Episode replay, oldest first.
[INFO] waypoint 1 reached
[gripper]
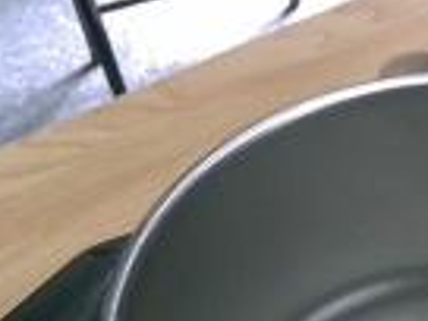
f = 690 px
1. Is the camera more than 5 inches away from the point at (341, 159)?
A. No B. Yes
A. No
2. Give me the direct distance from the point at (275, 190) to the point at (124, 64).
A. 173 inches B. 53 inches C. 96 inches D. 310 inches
B. 53 inches
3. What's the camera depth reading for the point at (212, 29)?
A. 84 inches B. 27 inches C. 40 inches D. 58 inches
D. 58 inches
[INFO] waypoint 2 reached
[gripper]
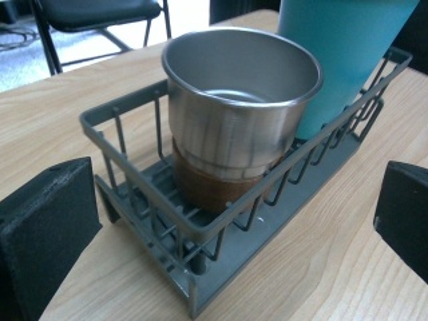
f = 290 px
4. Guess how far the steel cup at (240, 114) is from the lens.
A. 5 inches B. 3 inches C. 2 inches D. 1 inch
A. 5 inches
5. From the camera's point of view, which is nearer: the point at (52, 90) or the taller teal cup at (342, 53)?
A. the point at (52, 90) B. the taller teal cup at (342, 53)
B. the taller teal cup at (342, 53)
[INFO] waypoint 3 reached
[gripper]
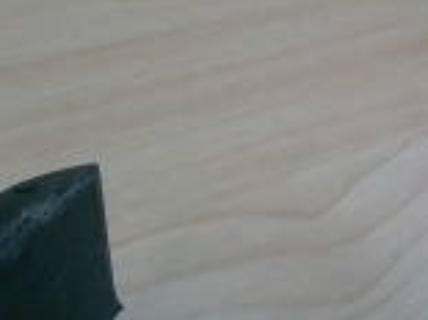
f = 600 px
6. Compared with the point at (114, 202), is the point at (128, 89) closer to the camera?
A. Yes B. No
B. No
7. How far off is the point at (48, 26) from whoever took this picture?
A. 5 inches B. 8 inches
B. 8 inches
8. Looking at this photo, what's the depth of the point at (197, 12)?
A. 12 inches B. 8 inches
B. 8 inches
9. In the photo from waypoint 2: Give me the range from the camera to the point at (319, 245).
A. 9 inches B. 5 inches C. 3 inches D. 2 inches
A. 9 inches
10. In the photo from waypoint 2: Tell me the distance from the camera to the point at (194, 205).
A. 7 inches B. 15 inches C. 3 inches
A. 7 inches
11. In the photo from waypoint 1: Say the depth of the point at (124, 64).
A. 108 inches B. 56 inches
B. 56 inches
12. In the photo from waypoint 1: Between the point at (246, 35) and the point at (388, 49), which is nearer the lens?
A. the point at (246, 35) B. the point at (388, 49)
B. the point at (388, 49)
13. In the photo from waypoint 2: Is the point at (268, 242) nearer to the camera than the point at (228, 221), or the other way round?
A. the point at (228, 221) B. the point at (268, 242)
A. the point at (228, 221)
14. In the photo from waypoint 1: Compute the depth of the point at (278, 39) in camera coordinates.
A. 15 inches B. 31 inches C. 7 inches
A. 15 inches
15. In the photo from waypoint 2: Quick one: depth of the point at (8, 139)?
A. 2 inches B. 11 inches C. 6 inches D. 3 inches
B. 11 inches
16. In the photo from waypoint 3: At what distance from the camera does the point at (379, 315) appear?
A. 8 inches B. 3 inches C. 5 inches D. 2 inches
C. 5 inches
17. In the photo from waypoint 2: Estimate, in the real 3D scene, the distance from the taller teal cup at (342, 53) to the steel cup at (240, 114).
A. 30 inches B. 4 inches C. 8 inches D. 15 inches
B. 4 inches
